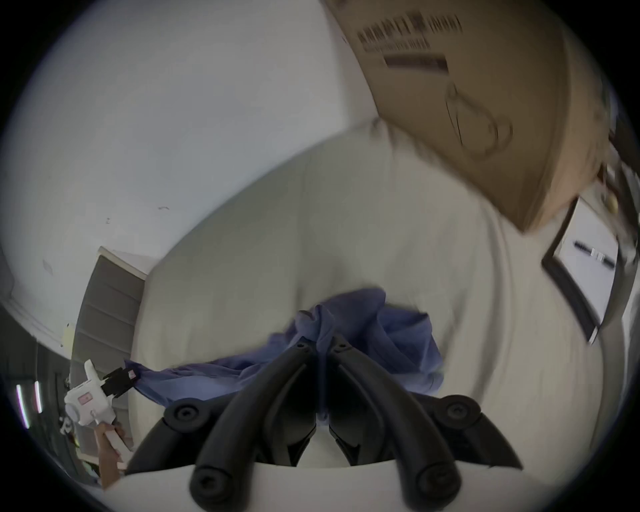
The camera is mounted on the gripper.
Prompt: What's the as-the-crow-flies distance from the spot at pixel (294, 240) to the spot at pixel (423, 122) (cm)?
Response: 39.9 cm.

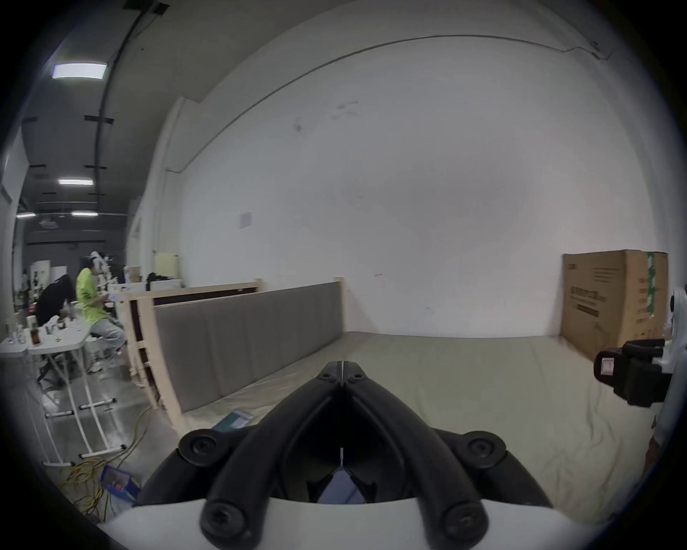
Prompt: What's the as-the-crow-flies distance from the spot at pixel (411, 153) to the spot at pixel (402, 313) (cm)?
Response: 107.0 cm.

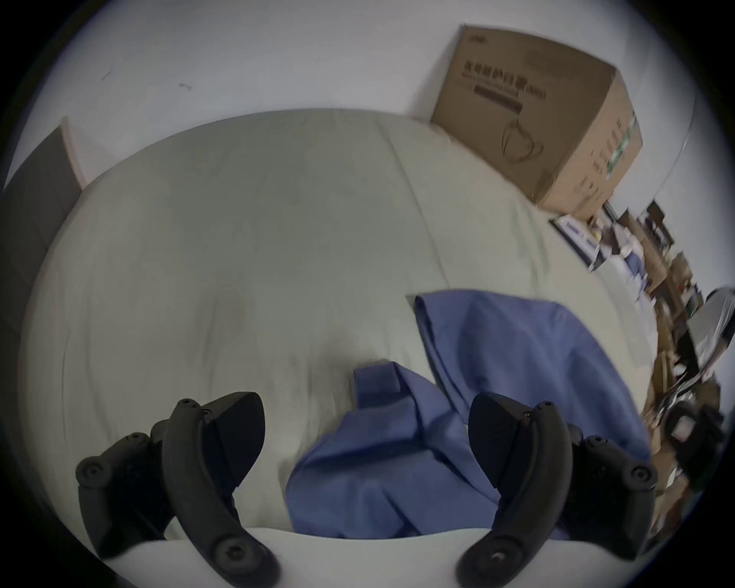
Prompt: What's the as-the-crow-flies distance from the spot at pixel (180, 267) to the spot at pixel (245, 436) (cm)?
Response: 18.7 cm.

